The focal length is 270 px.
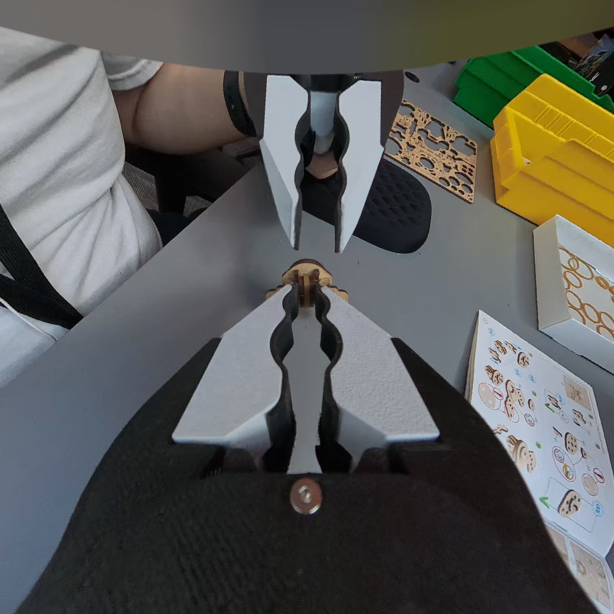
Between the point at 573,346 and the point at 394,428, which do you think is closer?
the point at 394,428

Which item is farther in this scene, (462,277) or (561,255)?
(561,255)

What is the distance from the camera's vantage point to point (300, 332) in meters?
0.210

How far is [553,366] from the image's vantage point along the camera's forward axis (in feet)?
0.898

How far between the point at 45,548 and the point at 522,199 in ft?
1.832

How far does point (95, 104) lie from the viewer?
204 mm

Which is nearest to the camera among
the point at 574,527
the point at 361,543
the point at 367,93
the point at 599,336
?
the point at 361,543

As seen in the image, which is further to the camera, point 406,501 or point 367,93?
point 367,93

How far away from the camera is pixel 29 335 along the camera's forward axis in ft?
0.605

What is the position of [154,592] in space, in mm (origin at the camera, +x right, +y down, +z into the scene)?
(-23, 42, 40)

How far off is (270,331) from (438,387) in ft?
0.189

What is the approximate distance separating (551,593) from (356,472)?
0.033 m

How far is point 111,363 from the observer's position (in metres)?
0.164

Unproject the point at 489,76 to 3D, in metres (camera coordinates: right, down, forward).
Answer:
(0.339, -0.429, 0.499)

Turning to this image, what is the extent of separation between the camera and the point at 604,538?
0.649 feet

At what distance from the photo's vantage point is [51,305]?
183 mm

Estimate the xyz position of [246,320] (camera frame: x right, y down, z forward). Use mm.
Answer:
(-23, 5, 105)

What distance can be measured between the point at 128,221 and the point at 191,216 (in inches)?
7.23

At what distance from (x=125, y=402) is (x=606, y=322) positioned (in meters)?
0.523

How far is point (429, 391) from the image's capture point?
0.075 meters

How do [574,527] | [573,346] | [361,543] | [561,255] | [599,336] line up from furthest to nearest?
1. [561,255]
2. [573,346]
3. [599,336]
4. [574,527]
5. [361,543]

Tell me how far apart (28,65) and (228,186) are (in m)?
0.242

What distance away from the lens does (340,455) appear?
177mm
